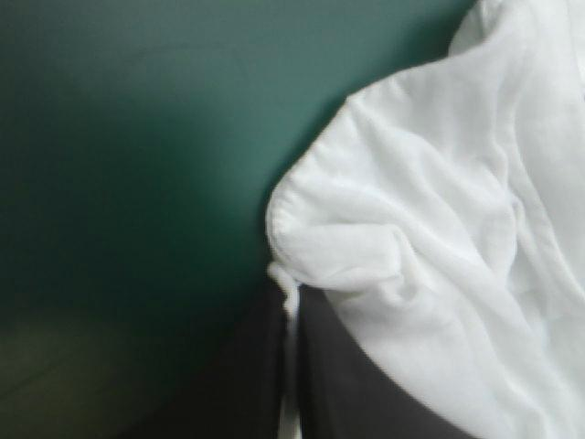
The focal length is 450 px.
### distance from camera to the T-shirt seen at (439, 211) in meters?
Around 0.119 m.

### What depth would a depth sensor at the camera report for pixel (496, 262) in meters?
Around 0.126 m.

### Say which is more distant from the camera: pixel (233, 396) or pixel (29, 131).
Pixel (29, 131).

### What's the camera depth reading for pixel (19, 282) in meters?
Around 0.094 m.

### Depth of pixel (267, 91) from the viewer in meters?
Around 0.101 m.

### Say the depth of pixel (454, 187). [meters]
Around 0.119 m.

### Distance of pixel (334, 157) from the lens in meters?
Around 0.109 m.

